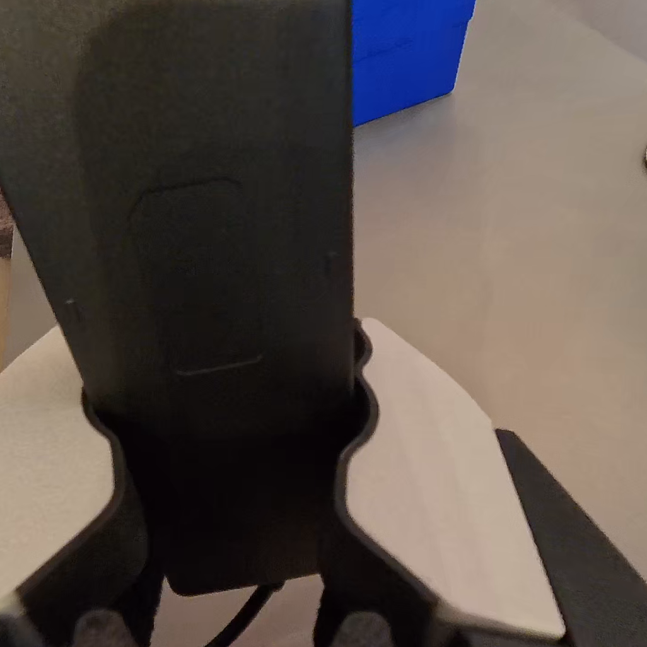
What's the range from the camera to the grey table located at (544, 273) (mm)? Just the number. 301
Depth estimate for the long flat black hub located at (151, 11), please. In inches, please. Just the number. 2.2
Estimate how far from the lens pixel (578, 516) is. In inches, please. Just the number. 3.2
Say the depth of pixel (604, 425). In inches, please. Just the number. 9.7
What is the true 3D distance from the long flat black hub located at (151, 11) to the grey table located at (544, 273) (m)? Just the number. 0.278
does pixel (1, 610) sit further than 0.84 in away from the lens Yep.
